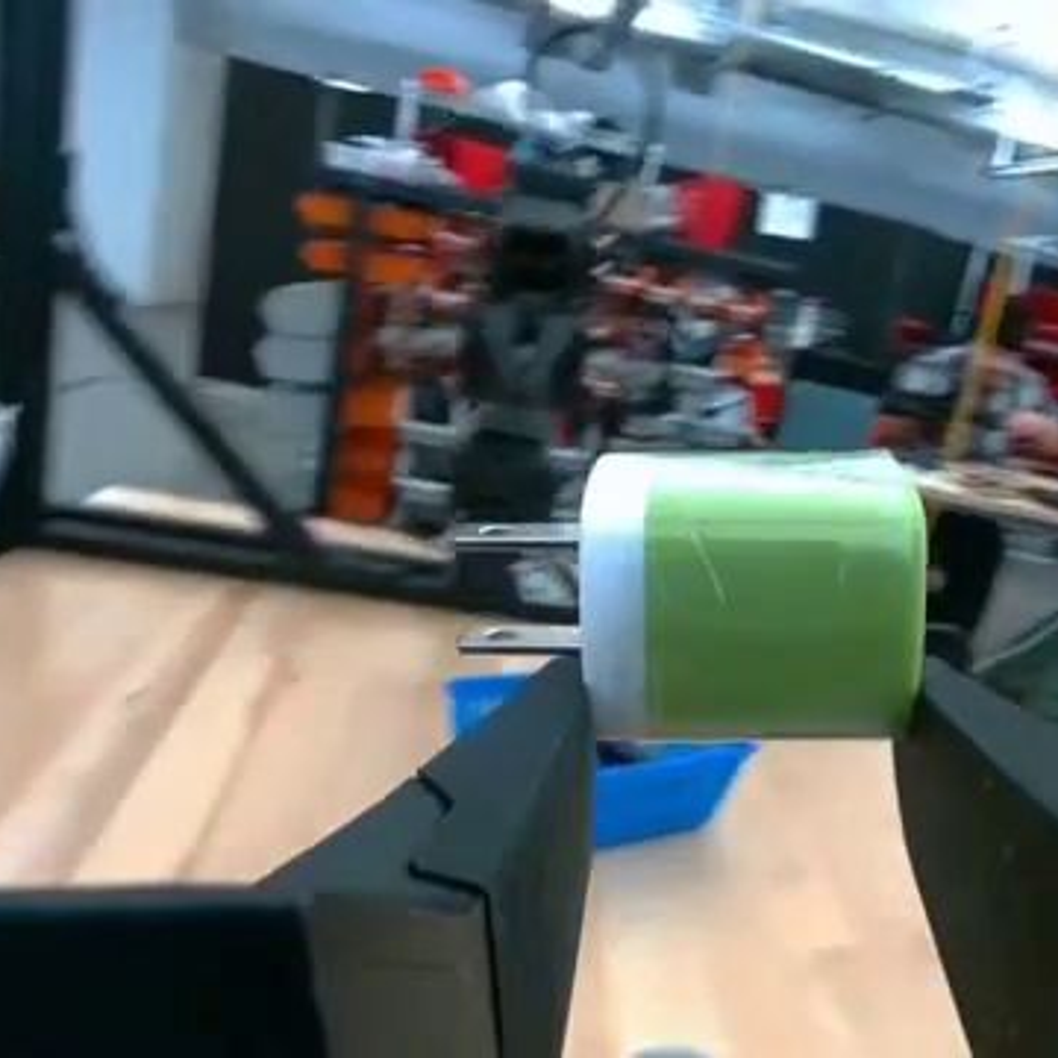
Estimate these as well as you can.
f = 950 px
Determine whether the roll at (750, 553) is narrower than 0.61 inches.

No.

